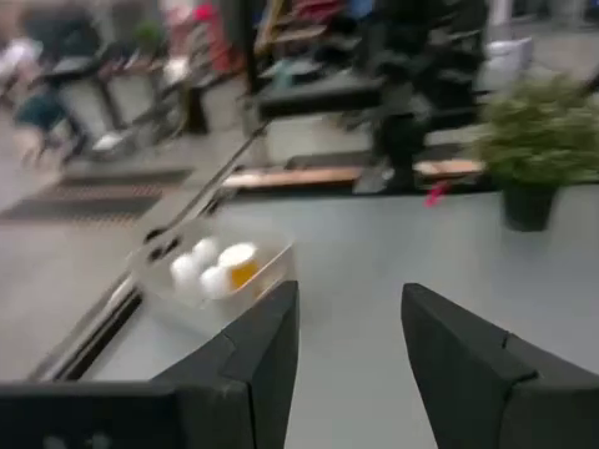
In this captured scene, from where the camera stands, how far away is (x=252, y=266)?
0.51 m

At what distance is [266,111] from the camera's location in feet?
3.38

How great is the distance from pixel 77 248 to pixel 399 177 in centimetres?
226.0

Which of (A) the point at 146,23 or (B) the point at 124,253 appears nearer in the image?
(B) the point at 124,253

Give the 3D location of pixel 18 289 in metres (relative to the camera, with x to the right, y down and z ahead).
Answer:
(-1.447, 0.338, 2.117)

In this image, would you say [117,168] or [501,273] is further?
[117,168]

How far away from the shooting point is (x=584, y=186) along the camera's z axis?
65.9 cm

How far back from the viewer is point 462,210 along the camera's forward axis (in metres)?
0.65

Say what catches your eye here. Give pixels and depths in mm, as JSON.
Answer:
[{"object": "white bin", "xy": [219, 270], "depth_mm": 500}, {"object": "bushy green plant", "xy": [537, 137], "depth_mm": 472}]

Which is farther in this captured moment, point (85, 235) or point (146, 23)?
point (146, 23)

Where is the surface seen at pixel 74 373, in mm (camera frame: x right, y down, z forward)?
(-252, 167, 458)

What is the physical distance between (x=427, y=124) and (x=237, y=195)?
0.40 metres

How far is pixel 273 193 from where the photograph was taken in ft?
2.69

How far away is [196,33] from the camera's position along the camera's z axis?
4055 millimetres

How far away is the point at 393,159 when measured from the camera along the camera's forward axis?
2.328 feet

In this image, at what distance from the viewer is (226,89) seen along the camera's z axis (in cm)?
460.6

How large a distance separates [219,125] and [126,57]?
3.526 ft

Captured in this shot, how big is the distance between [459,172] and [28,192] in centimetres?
367.6
